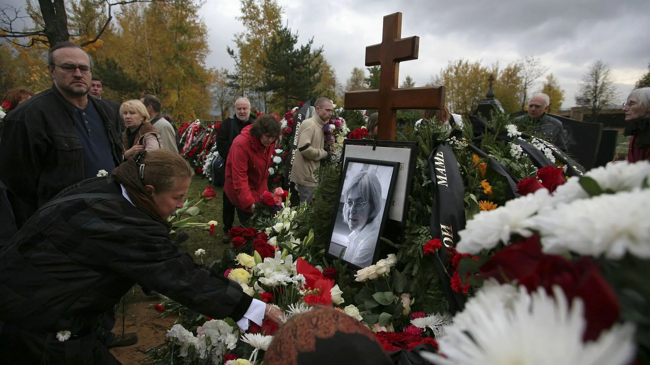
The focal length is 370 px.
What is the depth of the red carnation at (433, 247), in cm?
178.6
